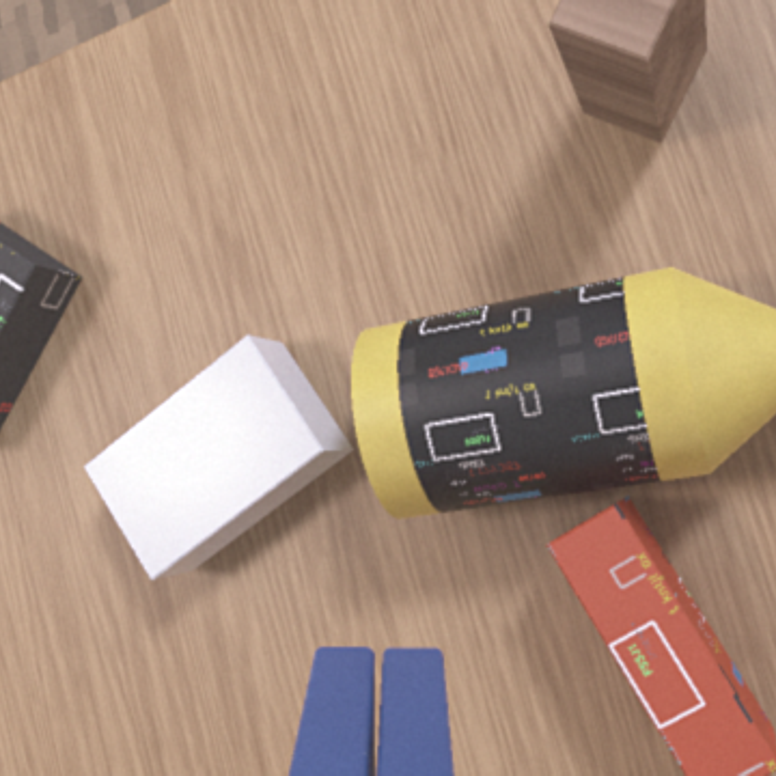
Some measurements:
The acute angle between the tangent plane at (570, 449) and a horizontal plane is 35°.
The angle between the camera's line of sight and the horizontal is 72°.
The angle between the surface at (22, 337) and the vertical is 0°.
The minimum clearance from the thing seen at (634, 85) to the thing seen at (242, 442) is 14 centimetres.
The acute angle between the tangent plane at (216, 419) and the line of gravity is 90°.
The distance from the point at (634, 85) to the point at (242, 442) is 17 centimetres.
